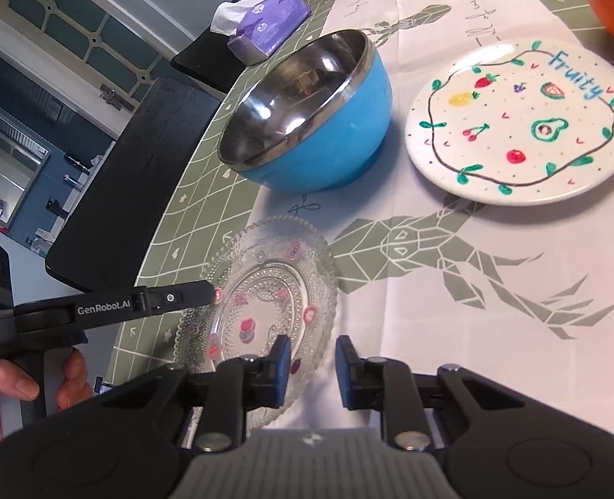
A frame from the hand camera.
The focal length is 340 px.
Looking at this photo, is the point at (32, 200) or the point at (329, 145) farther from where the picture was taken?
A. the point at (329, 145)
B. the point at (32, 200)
B
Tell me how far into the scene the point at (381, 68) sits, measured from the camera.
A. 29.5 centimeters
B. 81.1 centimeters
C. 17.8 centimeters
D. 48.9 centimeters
C
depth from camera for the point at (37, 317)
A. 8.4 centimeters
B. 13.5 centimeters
B
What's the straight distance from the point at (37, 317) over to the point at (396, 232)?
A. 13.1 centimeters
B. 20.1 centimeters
B
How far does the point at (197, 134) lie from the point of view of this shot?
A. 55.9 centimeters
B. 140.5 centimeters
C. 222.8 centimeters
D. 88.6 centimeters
A
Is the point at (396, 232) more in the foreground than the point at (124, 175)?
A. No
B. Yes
B
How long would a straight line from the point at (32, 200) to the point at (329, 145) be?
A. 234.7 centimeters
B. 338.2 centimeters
A
